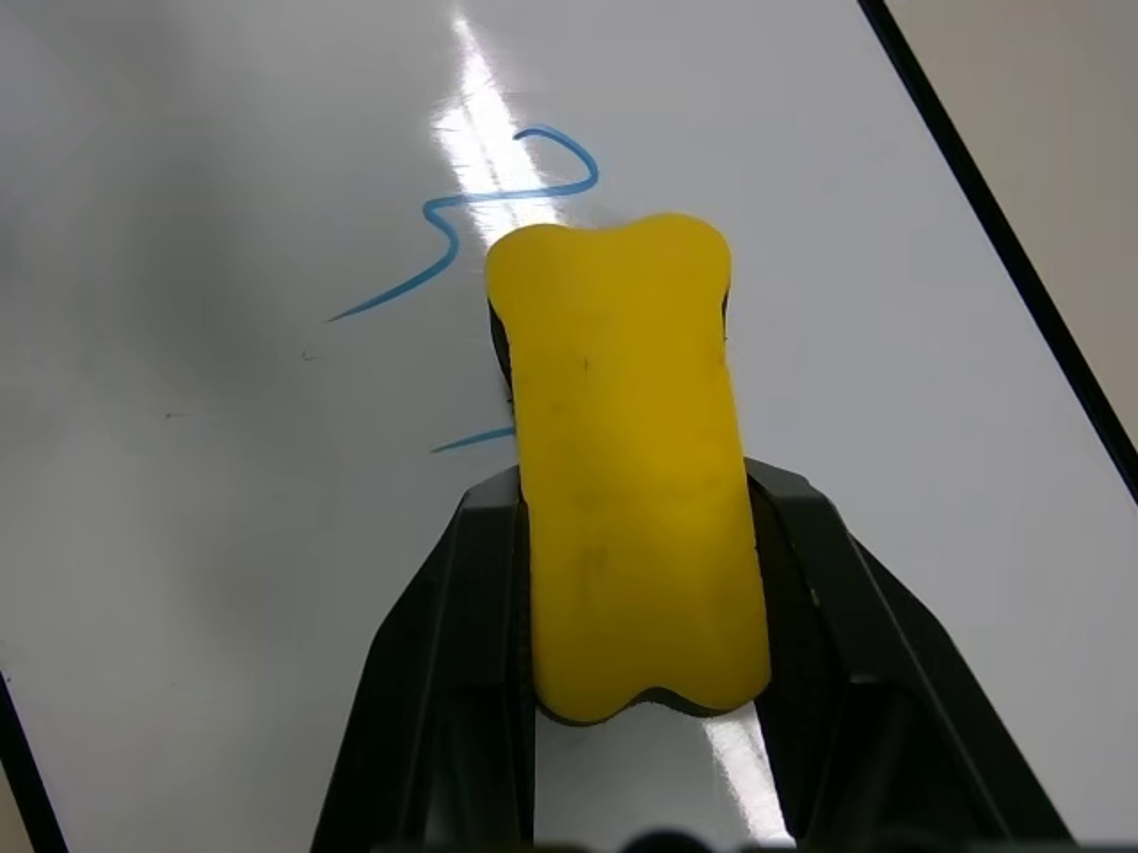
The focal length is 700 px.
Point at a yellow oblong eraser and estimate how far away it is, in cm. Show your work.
Location: (646, 585)
Edge pixels: (521, 479), (742, 457)
Size in pixels = √((742 - 521)² + (479 - 457)²) = 222 px
Real size ≈ 2.6 cm
Distance from the camera = focal length · real size / size in pixels = 700 · 2.6 / 222 = 8.2 cm
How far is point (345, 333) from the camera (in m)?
0.130
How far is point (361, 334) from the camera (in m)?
0.130
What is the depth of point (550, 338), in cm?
9.0
